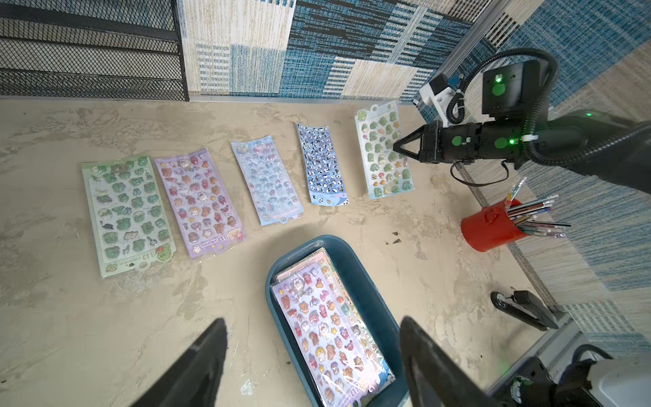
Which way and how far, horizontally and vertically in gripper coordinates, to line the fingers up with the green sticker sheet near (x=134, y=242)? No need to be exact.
28 centimetres to the left, 13 centimetres down
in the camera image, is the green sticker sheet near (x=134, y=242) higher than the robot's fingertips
yes
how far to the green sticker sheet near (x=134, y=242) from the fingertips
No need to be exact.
38 centimetres
